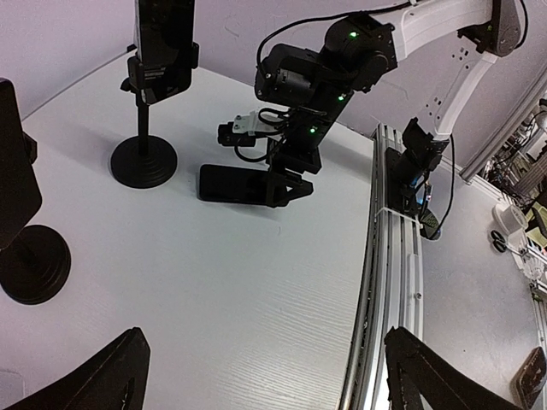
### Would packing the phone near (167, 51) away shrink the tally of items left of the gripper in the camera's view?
yes

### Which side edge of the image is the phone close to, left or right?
left

